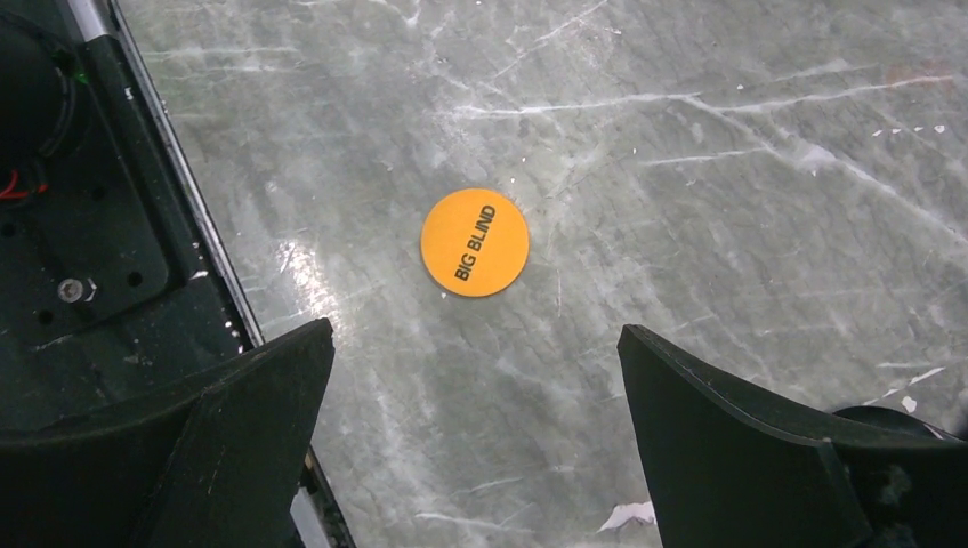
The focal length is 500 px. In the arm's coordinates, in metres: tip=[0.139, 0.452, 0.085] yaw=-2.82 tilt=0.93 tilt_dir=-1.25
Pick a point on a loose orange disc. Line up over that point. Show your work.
Loose orange disc: at (476, 242)
Going straight down, the gripper lands at: (481, 322)
Gap right in the image ~ -0.002 m
Gap up in the image ~ 0.035 m
Image right, in the arm's axes = (cos(yaw), sin(yaw)) = (cos(-2.82), sin(-2.82)) = (-0.949, -0.316)
Image up, in the arm's axes = (-sin(yaw), cos(yaw)) = (0.316, -0.949)
Move = gap right * image right + gap up * image up = -0.002 * (-0.949, -0.316) + 0.035 * (0.316, -0.949) = (0.013, -0.033) m
Goal = tip + move = (0.139, 0.452) + (0.013, -0.033) = (0.152, 0.419) m
Length of the move = sqrt(0.013**2 + (-0.033)**2) = 0.035 m
Lined up to begin with (within 0.02 m)? 0.035 >= 0.02, so no
